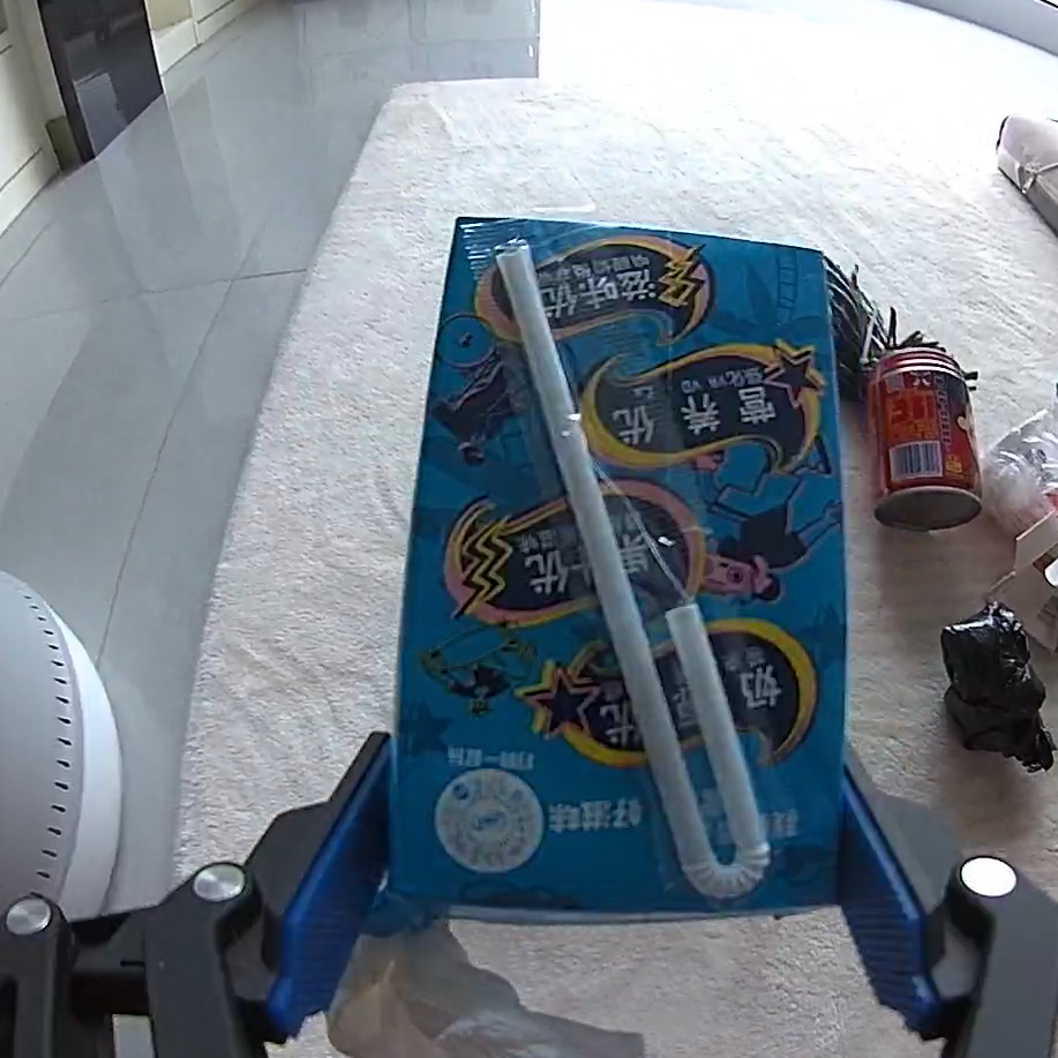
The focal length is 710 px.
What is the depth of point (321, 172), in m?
0.597
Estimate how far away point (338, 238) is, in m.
0.510
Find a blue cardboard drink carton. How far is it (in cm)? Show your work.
Location: (692, 343)
Edges: (408, 562), (843, 585)
Apparent size = sqrt((843 - 408)^2 + (585 - 562)^2) = 436 px
Physical size: about 6.1 cm
Distance from the camera = focal length * physical size / apparent size = 710 * 6.1 / 436 = 9.9 cm
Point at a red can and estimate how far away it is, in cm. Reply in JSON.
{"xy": [923, 441], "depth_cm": 34.4}
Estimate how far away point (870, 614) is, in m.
0.358
